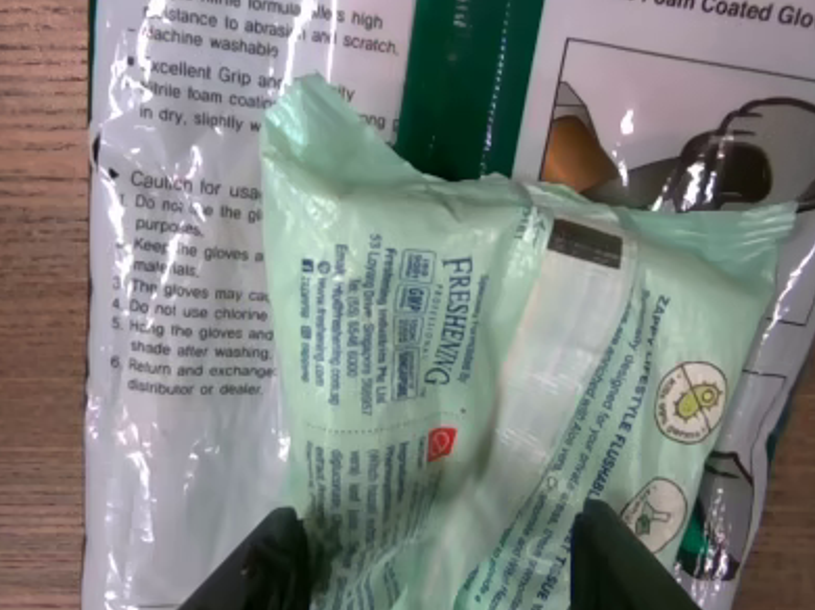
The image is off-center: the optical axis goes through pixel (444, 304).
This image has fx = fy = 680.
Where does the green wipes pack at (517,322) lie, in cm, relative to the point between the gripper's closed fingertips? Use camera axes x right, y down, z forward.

(1.1, -3.1, -0.2)

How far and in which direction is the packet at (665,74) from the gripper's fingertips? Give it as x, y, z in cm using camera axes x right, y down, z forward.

(3.6, -6.9, 1.0)

